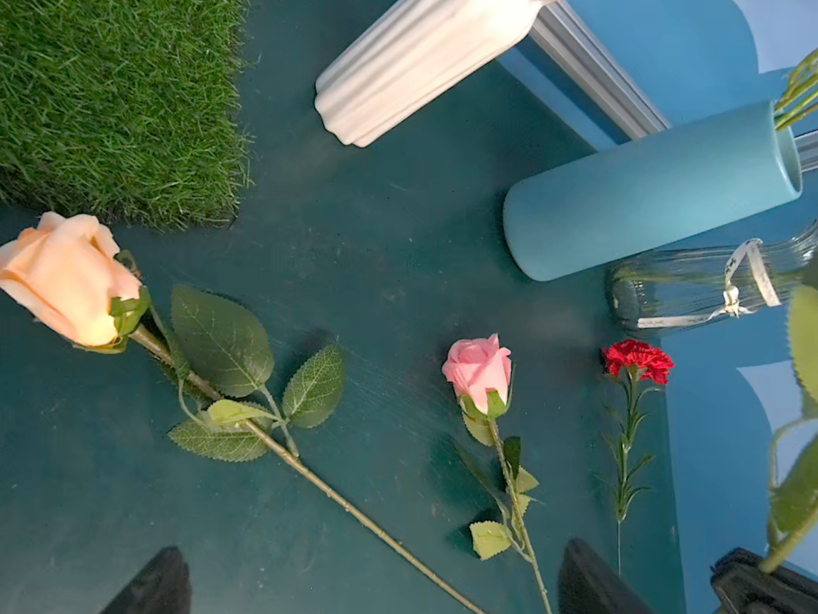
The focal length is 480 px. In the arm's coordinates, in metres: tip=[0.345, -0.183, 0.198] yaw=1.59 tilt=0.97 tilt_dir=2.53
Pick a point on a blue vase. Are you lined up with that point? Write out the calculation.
Blue vase: at (662, 189)
Spot straight below the gripper: (127, 472)
Offset right in the picture ≈ 0.313 m
Offset up in the picture ≈ 0.174 m
Picture right, in the arm's axes = (cos(yaw), sin(yaw)) = (cos(1.59), sin(1.59)) = (-0.019, 1.000)
Picture up, in the arm's axes = (-sin(yaw), cos(yaw)) = (-1.000, -0.019)
Move = offset right · picture right + offset up · picture up = 0.313 · (-0.019, 1.000) + 0.174 · (-1.000, -0.019) = (-0.180, 0.310) m
Target = tip + move = (0.345, -0.183) + (-0.180, 0.310) = (0.165, 0.127) m
Distance to move = √((-0.180)² + 0.310²) = 0.358 m
Lined up (within 0.02 m)? 0.358 ≥ 0.02, so no
